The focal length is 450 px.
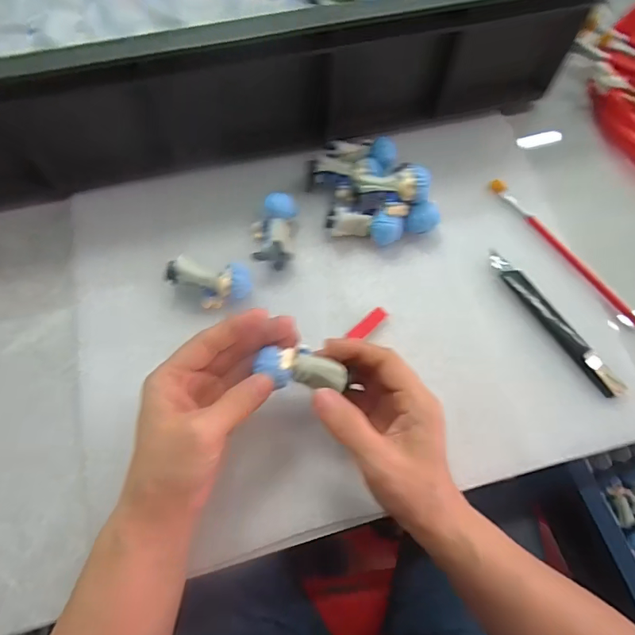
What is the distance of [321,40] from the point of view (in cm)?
33.0

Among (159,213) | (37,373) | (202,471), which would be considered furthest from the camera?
(159,213)

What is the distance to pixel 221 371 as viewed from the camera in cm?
28.7

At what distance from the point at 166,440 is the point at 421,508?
14.6cm

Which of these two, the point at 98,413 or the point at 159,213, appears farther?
the point at 159,213

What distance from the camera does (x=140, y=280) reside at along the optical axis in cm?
36.3

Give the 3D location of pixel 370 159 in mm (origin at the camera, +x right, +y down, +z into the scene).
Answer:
(46, -137, 393)

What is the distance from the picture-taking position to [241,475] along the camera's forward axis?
1.012ft

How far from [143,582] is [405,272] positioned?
11.05 inches

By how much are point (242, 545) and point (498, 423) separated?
198 mm

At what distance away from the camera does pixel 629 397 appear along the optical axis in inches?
13.21

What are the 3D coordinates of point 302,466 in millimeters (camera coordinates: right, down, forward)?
(-11, 103, 313)

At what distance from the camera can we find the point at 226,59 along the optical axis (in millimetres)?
335

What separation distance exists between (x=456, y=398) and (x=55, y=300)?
0.321 metres

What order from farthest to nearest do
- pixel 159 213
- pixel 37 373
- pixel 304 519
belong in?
pixel 159 213
pixel 37 373
pixel 304 519

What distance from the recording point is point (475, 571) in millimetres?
262

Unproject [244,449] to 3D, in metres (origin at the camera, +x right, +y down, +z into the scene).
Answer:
(-0.050, 0.091, 0.312)

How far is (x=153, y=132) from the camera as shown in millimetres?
371

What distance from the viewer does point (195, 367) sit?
0.898ft

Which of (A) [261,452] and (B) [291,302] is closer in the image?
(A) [261,452]

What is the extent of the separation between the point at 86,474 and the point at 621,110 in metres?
0.561

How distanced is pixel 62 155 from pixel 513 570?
436mm

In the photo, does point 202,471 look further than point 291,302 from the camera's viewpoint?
No
